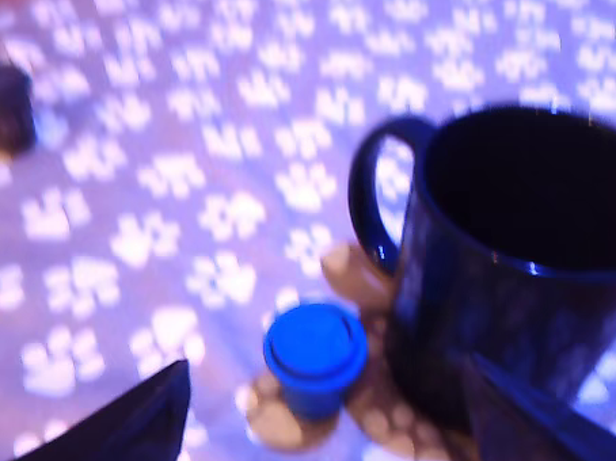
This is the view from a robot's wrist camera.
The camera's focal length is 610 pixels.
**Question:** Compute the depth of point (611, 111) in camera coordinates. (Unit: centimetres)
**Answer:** Roughly 37.5cm.

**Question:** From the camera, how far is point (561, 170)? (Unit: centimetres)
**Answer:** Roughly 22.9cm.

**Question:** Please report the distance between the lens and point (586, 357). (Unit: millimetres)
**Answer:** Roughly 198mm.

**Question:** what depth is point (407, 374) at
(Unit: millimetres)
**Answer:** Roughly 234mm.

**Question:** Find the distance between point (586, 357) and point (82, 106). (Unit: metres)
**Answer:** Roughly 0.301m.

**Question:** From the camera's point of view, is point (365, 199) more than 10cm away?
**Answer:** Yes.

